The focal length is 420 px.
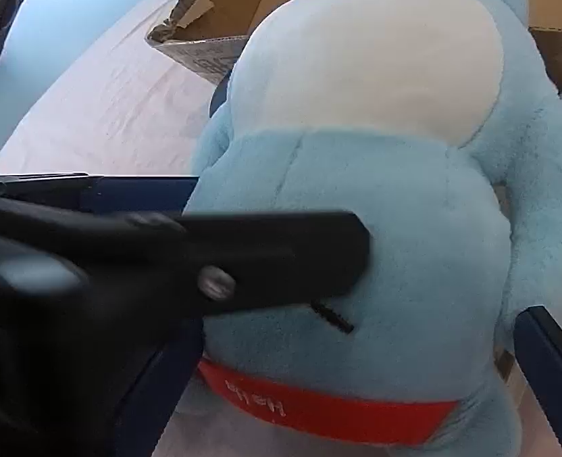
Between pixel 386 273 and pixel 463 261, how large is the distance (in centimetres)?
1.8

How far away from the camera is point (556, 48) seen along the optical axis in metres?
0.146

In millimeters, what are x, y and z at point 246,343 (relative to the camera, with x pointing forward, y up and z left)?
(105, -30, 9)

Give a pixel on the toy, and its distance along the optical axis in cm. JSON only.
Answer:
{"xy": [392, 168], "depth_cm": 9.6}

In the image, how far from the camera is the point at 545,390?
0.252ft

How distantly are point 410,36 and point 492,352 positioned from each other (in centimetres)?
9.0

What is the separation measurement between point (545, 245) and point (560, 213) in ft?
0.033

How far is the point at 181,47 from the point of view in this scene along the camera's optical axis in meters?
0.271

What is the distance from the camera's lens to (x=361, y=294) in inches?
3.60

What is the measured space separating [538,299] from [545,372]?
0.025 metres

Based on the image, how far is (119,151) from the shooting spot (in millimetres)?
368

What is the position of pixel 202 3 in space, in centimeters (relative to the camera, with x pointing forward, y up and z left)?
(29.6, 17.6, 6.9)

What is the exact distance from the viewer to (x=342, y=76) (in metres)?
0.109

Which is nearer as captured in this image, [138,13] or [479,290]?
[479,290]

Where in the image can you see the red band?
(326,412)

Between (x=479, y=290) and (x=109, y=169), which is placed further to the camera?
(x=109, y=169)

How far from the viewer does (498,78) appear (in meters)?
0.098

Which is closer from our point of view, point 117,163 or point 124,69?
point 117,163

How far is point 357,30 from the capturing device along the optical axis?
0.352 feet
